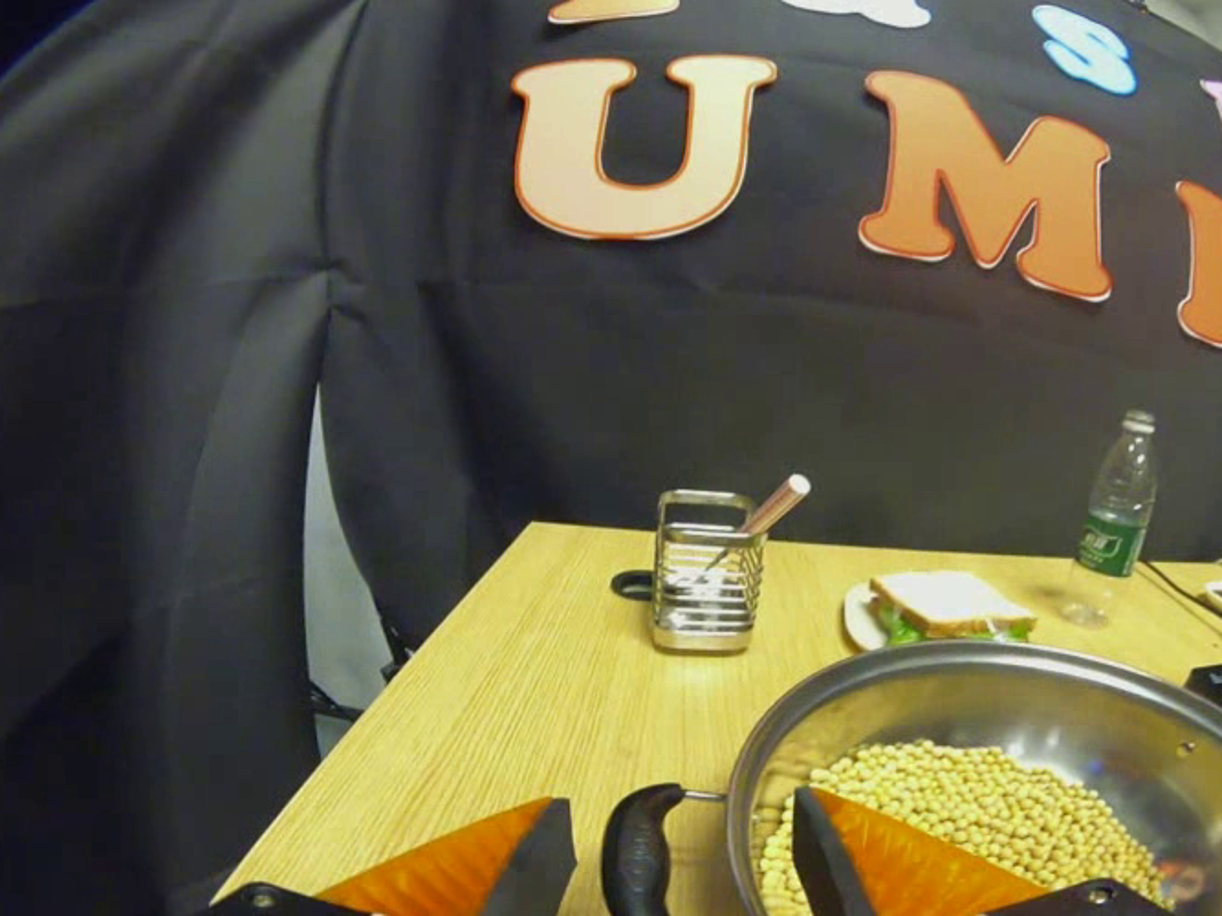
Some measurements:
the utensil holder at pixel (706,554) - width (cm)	7.1
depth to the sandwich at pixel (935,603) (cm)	40.9
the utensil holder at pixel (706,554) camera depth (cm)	38.4
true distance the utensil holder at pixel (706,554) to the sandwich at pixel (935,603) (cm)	18.3
